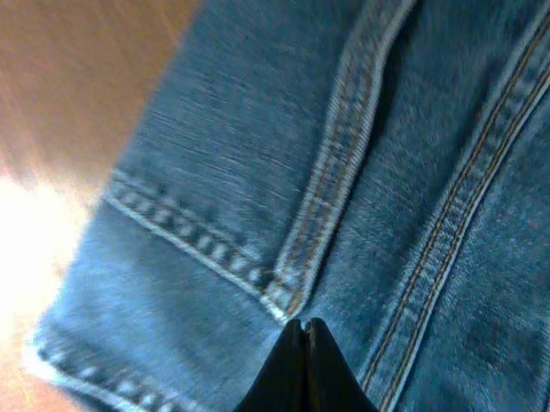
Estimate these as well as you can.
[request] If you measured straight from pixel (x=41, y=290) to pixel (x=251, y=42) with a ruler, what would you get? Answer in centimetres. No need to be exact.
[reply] 16 cm
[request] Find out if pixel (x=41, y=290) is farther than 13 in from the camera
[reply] no
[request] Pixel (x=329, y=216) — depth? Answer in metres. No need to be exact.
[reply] 0.16 m
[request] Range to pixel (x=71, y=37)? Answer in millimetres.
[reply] 196 mm
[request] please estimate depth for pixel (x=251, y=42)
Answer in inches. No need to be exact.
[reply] 7 in
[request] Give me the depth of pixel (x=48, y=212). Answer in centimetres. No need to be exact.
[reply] 20 cm
